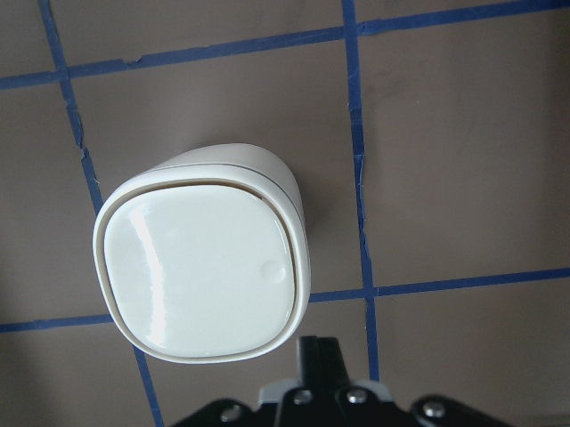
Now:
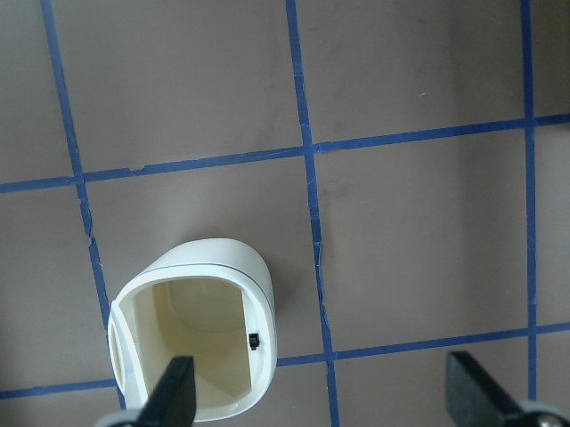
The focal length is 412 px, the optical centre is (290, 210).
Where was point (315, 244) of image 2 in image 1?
[356, 157]
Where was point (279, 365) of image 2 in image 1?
[310, 300]
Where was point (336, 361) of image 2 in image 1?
[377, 298]
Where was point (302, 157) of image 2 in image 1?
[342, 41]
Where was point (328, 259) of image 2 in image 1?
[371, 175]
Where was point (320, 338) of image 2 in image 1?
[358, 271]
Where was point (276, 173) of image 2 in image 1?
[308, 64]
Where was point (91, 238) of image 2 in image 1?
[83, 150]
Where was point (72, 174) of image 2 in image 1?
[54, 68]
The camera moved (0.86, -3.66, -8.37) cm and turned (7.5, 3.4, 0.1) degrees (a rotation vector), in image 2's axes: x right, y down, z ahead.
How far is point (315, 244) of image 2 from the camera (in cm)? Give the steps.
Match in image 1: (356, 157)
Lens distortion: small
Corrected for the turn = (356, 157) rotated by (-7.5, -3.4, -0.1) degrees = (331, 211)
Shift in y = 211 - 244 = -33 px
Pixels from centre = 211 - 210 = 1 px
Depth = (focal length · move down - pixels from centre · move ahead) / shift = (412 · (-3.66) - 1 · (-8.37)) / (-33) = (-1507.92 - (-8.37)) / (-33) = -1499.55 / (-33) = 45.4 cm
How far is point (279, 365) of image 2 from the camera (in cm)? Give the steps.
Match in image 1: (310, 300)
Lens distortion: small
Corrected for the turn = (310, 300) rotated by (-7.5, -3.4, -0.1) degrees = (286, 358)
Shift in x = 286 - 279 = 7 px, too small to triangulate
Estimated depth ≈ 47.6 cm
